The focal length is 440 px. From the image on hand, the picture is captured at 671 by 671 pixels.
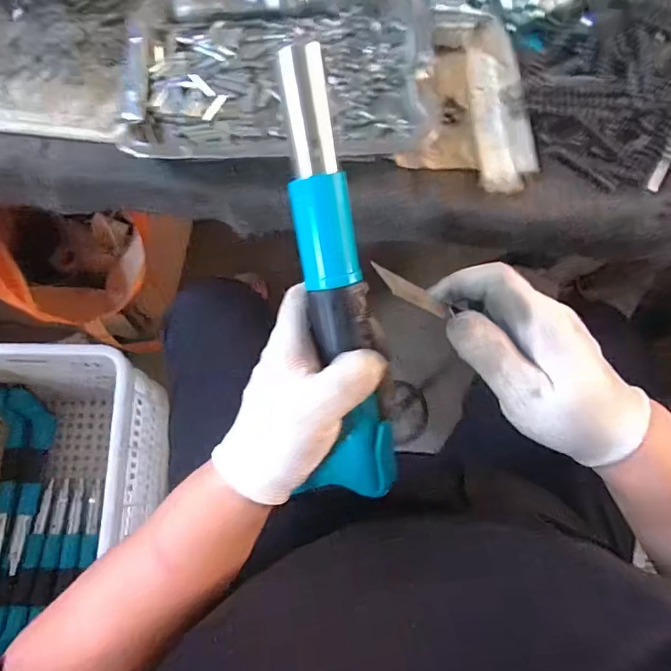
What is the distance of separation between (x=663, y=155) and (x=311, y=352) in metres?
0.357

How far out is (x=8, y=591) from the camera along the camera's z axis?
73.0 centimetres

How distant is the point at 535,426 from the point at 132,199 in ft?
1.231

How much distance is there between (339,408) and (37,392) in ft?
2.697

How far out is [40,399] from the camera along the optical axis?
82.1 cm

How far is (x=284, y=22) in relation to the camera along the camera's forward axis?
0.419m

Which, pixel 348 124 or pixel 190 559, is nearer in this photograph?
pixel 190 559

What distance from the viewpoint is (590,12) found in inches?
17.21

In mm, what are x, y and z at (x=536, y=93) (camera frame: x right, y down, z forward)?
(172, -208, 411)

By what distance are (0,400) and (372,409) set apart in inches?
33.28

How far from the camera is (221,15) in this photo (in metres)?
0.416

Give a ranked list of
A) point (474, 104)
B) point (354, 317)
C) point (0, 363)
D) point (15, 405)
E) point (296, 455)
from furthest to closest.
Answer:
point (15, 405)
point (0, 363)
point (474, 104)
point (354, 317)
point (296, 455)

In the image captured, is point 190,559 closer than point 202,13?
Yes

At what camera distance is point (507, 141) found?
15.76 inches

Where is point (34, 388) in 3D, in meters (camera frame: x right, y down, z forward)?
(-0.570, 0.102, 0.795)

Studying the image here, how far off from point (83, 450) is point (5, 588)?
0.268m

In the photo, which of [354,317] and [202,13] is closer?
[354,317]

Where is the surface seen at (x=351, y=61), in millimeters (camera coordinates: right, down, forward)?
(13, -239, 409)

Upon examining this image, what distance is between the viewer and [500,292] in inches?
9.67

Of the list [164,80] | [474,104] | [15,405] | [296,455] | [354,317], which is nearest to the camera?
[296,455]

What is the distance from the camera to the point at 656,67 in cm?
40.9

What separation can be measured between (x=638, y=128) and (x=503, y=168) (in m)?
0.118

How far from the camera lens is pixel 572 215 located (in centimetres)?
38.4
